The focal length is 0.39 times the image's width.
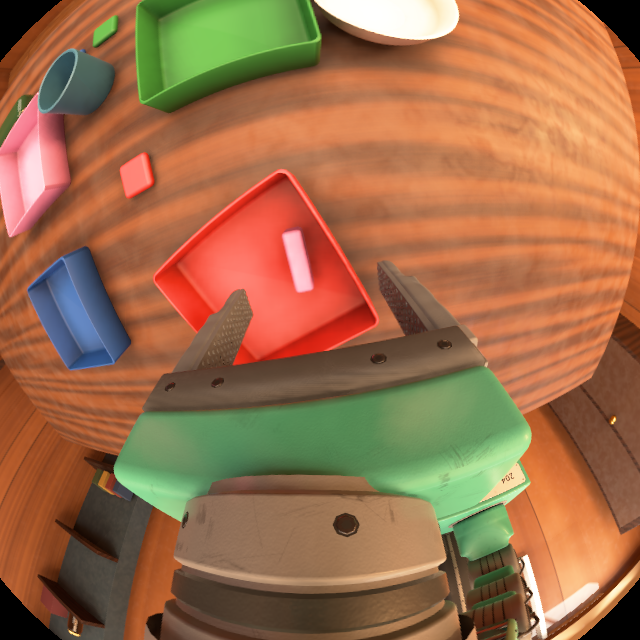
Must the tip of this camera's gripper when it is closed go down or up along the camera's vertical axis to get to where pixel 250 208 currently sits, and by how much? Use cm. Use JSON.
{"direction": "up", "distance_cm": 8.3}

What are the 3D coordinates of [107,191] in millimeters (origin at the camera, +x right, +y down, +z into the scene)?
(-251, -152, 187)

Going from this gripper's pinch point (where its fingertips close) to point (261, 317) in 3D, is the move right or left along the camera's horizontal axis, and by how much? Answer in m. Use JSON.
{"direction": "left", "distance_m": 0.060}

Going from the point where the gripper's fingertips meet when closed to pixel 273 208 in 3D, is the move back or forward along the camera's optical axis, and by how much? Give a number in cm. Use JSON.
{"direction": "forward", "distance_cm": 3.1}

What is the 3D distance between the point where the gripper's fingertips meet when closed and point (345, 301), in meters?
0.088

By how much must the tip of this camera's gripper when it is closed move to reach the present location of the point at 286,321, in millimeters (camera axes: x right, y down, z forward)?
(-32, 25, 92)

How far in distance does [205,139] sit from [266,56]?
100 millimetres

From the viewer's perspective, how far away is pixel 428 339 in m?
0.071

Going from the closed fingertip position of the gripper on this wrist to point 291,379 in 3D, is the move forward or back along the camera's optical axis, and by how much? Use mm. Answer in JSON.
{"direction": "back", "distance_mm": 116}

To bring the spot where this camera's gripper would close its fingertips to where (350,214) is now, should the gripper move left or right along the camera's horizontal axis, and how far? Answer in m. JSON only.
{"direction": "right", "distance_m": 0.035}

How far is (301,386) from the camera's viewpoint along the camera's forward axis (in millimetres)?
65

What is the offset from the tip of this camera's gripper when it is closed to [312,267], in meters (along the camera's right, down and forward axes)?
(-0.002, -0.030, 0.062)

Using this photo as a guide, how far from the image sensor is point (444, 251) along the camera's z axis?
24.0cm

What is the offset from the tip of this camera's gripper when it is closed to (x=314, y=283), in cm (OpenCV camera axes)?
(0.0, -1.4, 7.0)

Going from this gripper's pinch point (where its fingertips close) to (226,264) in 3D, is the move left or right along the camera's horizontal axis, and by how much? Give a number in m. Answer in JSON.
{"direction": "left", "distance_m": 0.091}

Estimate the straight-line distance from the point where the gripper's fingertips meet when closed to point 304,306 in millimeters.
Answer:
85

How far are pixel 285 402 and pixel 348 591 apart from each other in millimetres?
48

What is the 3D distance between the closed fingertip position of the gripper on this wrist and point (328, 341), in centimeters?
7.9

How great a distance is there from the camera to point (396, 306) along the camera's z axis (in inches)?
5.54

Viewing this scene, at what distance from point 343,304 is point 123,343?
0.306m
